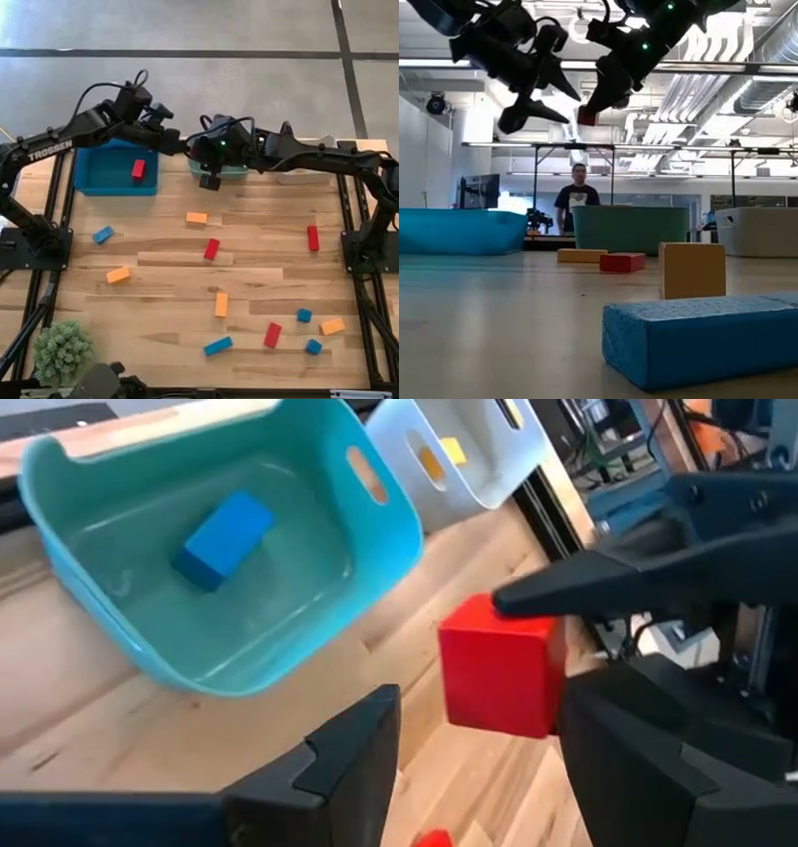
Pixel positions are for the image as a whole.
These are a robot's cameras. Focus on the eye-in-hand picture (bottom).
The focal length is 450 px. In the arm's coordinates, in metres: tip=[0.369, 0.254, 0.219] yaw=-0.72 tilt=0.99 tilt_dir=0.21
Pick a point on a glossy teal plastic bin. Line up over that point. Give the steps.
Glossy teal plastic bin: at (207, 626)
Going straight down, the gripper lands at: (205, 769)
Gap right in the picture: about -0.017 m
Gap up in the picture: about 0.086 m
Picture right, in the arm's axes = (cos(yaw), sin(yaw)) = (cos(-0.72), sin(-0.72)) = (0.752, -0.659)
Picture up, in the arm's axes = (-sin(yaw), cos(yaw)) = (0.659, 0.752)
Move = gap right * picture right + gap up * picture up = -0.017 * (0.752, -0.659) + 0.086 * (0.659, 0.752) = (0.044, 0.076) m
Goal = tip + move = (0.369, 0.254) + (0.044, 0.076) = (0.413, 0.330) m
Distance to move = sqrt(0.044^2 + 0.076^2) = 0.088 m
Lined up before the move (within 0.02 m)? 0.088 >= 0.02, so no
